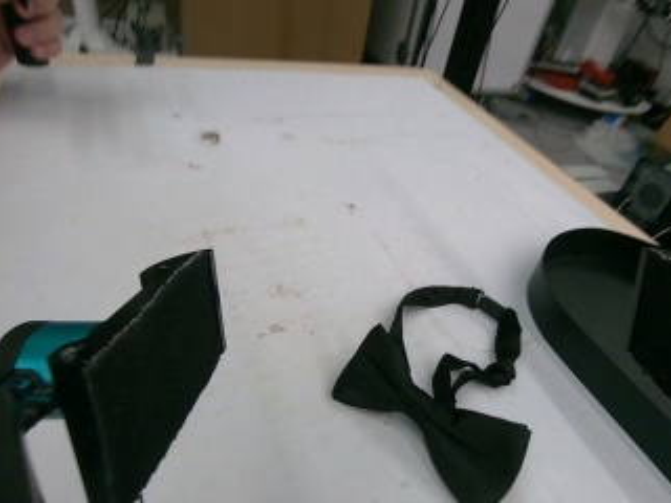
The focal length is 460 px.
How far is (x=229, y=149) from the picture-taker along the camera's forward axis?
1.392 ft

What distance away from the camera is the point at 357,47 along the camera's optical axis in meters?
1.99

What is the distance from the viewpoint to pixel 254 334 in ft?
0.88

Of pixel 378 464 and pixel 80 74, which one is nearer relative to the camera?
pixel 378 464

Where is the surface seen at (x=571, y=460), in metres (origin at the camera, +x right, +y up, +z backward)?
(0.124, -0.110, -0.228)

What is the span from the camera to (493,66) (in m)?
2.27

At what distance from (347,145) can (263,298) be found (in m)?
0.23

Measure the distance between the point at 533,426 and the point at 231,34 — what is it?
187.1 centimetres

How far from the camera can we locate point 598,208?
0.47 metres

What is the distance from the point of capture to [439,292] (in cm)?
30.3

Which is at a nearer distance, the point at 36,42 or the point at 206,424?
the point at 206,424

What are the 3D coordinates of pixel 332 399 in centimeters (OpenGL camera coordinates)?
(-0.1, -7.8, -24.0)

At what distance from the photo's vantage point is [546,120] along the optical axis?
2.46m

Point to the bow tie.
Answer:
(435, 409)

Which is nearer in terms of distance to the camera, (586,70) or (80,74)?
(80,74)

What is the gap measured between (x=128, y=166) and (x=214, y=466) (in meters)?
0.26

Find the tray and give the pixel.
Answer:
(579, 304)

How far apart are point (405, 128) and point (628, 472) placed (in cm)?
39.7

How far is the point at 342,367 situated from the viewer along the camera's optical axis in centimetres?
25.7
